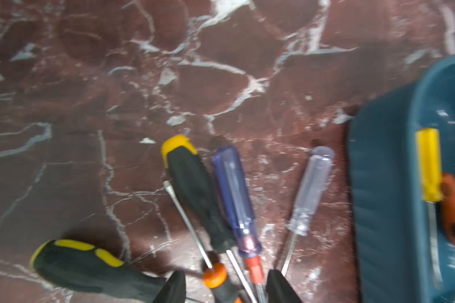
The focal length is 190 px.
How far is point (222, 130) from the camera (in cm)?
16.0
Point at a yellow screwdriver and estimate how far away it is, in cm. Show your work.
Location: (426, 135)
Edges: (427, 128), (438, 289)
Size in the image = sqrt((438 - 427)^2 + (289 - 128)^2) = 161 px
Actual size ≈ 16.6 cm
Distance = focal length * actual size / size in the image = 190 * 16.6 / 161 = 19.6 cm
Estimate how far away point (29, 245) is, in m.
0.132
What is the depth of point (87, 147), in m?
0.139
